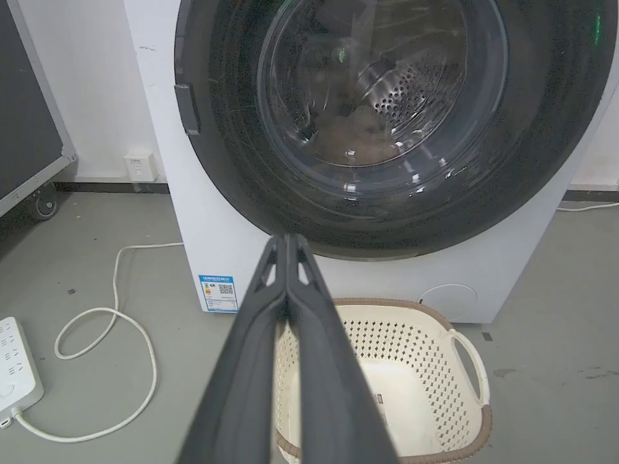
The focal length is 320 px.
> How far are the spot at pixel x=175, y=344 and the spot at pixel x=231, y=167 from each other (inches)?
16.9
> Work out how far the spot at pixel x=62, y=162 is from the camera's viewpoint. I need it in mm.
1023
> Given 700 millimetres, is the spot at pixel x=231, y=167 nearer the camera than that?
Yes
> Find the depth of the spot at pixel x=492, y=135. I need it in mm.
408
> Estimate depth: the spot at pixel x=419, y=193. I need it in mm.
459
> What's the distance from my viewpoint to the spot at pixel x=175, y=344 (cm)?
65.3
